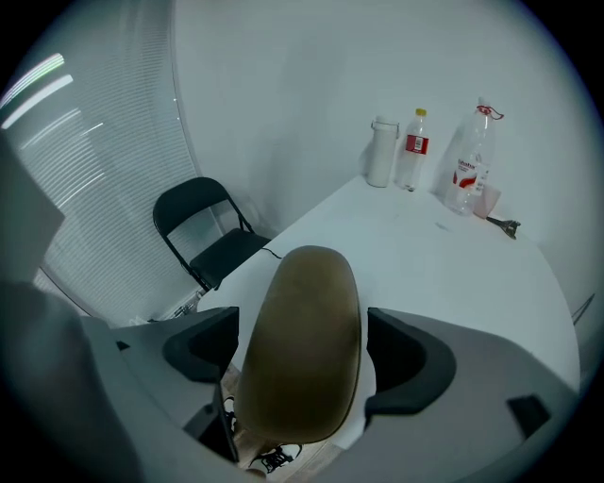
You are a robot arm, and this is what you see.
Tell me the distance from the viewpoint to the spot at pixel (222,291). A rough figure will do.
18 centimetres
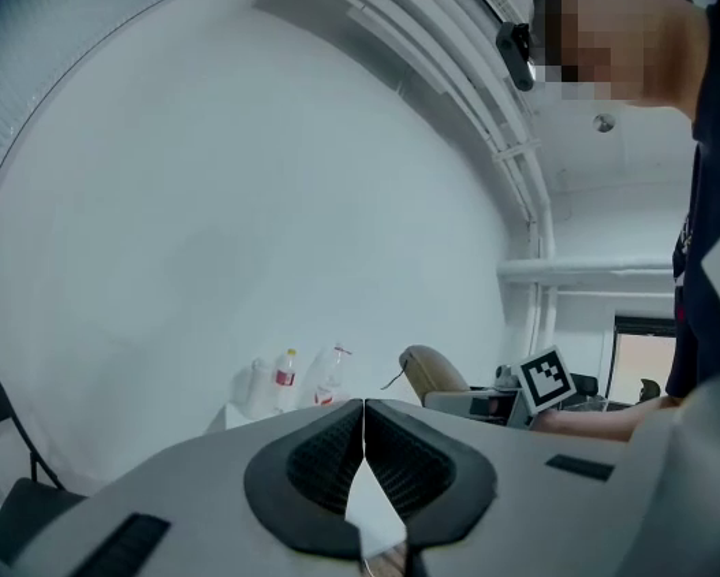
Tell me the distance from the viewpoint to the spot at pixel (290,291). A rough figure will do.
75 centimetres
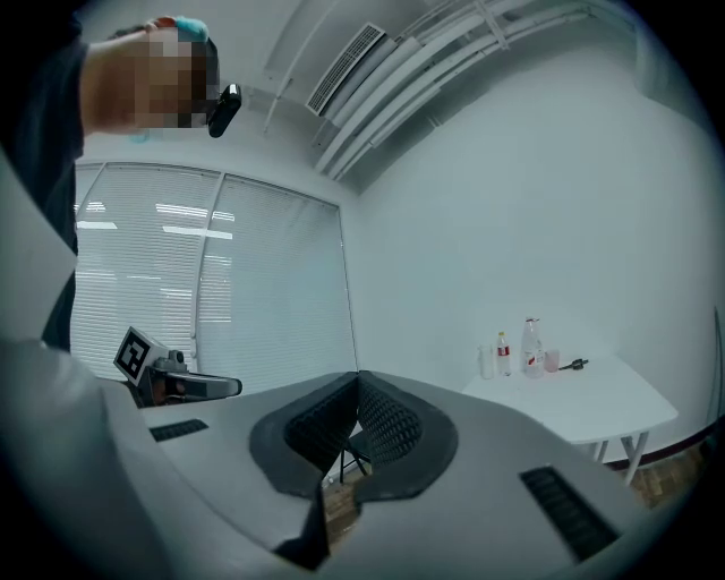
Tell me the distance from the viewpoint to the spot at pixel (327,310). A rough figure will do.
131 centimetres
